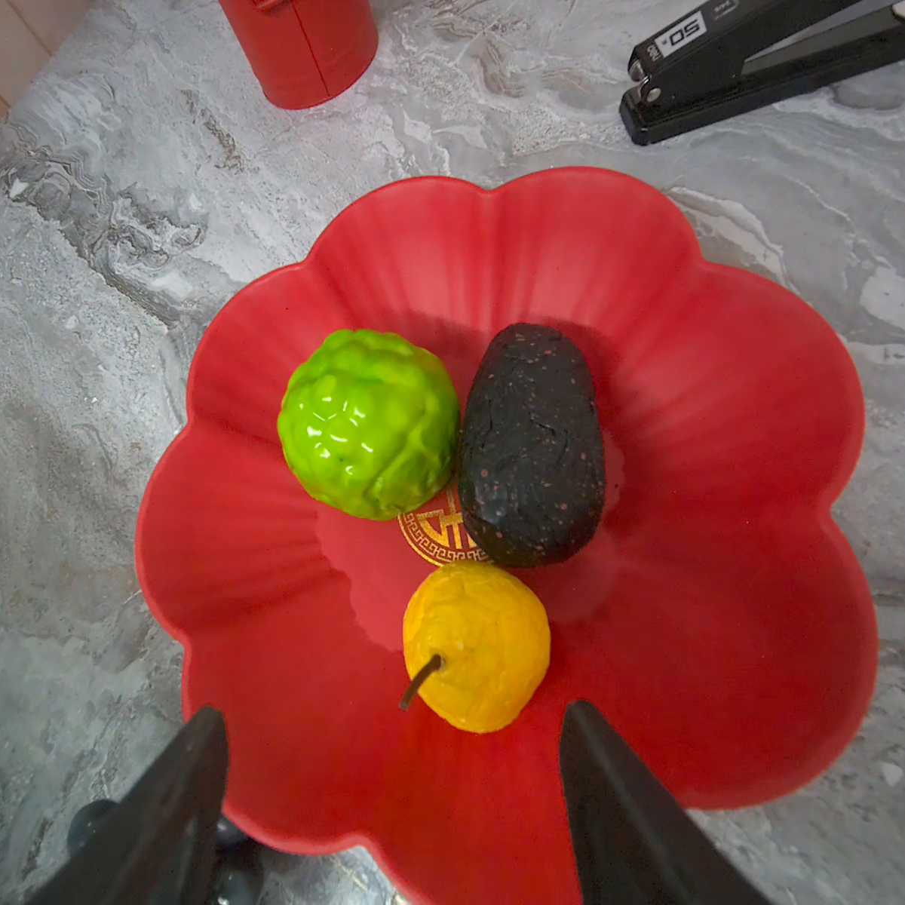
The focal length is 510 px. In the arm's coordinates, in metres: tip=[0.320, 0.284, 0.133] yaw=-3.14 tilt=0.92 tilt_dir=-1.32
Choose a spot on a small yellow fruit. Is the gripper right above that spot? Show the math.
Small yellow fruit: pixel (477, 642)
Where the gripper would land: (454, 711)
Offset right in the image ≈ 0.010 m
Offset up in the image ≈ 0.019 m
Image right, in the arm's axes = (cos(yaw), sin(yaw)) = (cos(-3.14), sin(-3.14)) = (-1.000, -0.002)
Image up, in the arm's axes = (-sin(yaw), cos(yaw)) = (0.002, -1.000)
Move = offset right * image right + offset up * image up = 0.010 * (-1.000, -0.002) + 0.019 * (0.002, -1.000) = (-0.010, -0.019) m
Target = tip + move = (0.320, 0.284) + (-0.010, -0.019) = (0.310, 0.265) m
Length of the move = sqrt((-0.010)^2 + (-0.019)^2) = 0.021 m
Lined up (within 0.02 m)? 0.021 >= 0.02, so no
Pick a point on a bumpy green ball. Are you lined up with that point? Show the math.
Bumpy green ball: pixel (367, 423)
Where the gripper would land: (454, 711)
Offset right in the image ≈ -0.021 m
Offset up in the image ≈ 0.085 m
Image right, in the arm's axes = (cos(yaw), sin(yaw)) = (cos(-3.14), sin(-3.14)) = (-1.000, -0.002)
Image up, in the arm's axes = (-sin(yaw), cos(yaw)) = (0.002, -1.000)
Move = offset right * image right + offset up * image up = -0.021 * (-1.000, -0.002) + 0.085 * (0.002, -1.000) = (0.021, -0.085) m
Target = tip + move = (0.320, 0.284) + (0.021, -0.085) = (0.341, 0.199) m
Length of the move = sqrt(0.021^2 + (-0.085)^2) = 0.088 m
Lined up (within 0.02 m)? 0.088 >= 0.02, so no
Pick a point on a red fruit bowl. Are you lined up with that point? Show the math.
Red fruit bowl: pixel (716, 393)
Where the gripper would land: (454, 711)
Offset right in the image ≈ 0.099 m
Offset up in the image ≈ 0.097 m
Image right, in the arm's axes = (cos(yaw), sin(yaw)) = (cos(-3.14), sin(-3.14)) = (-1.000, -0.002)
Image up, in the arm's axes = (-sin(yaw), cos(yaw)) = (0.002, -1.000)
Move = offset right * image right + offset up * image up = 0.099 * (-1.000, -0.002) + 0.097 * (0.002, -1.000) = (-0.099, -0.097) m
Target = tip + move = (0.320, 0.284) + (-0.099, -0.097) = (0.221, 0.187) m
Length of the move = sqrt((-0.099)^2 + (-0.097)^2) = 0.139 m
Lined up (within 0.02 m)? 0.139 >= 0.02, so no
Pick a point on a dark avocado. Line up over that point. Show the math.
Dark avocado: pixel (532, 447)
Where the gripper would land: (454, 711)
Offset right in the image ≈ 0.032 m
Offset up in the image ≈ 0.075 m
Image right, in the arm's axes = (cos(yaw), sin(yaw)) = (cos(-3.14), sin(-3.14)) = (-1.000, -0.002)
Image up, in the arm's axes = (-sin(yaw), cos(yaw)) = (0.002, -1.000)
Move = offset right * image right + offset up * image up = 0.032 * (-1.000, -0.002) + 0.075 * (0.002, -1.000) = (-0.032, -0.075) m
Target = tip + move = (0.320, 0.284) + (-0.032, -0.075) = (0.288, 0.209) m
Length of the move = sqrt((-0.032)^2 + (-0.075)^2) = 0.082 m
Lined up to begin with (within 0.02 m)? 0.082 >= 0.02, so no
